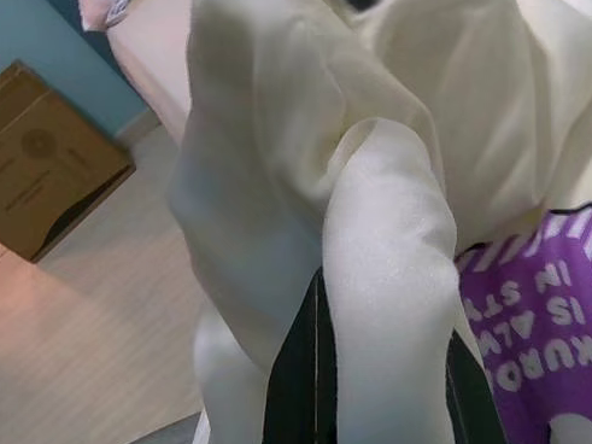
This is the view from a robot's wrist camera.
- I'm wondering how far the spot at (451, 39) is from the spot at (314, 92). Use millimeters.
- Best guess: 95 millimeters.
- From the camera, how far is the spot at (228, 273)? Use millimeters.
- Maybe 135 millimeters.
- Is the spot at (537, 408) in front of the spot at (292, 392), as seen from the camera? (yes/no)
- no
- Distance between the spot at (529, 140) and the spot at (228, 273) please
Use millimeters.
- About 138 millimeters, straight-line.
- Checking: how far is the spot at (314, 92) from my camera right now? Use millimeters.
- Its depth is about 98 millimeters.
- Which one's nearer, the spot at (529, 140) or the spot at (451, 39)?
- The spot at (451, 39), it seems.
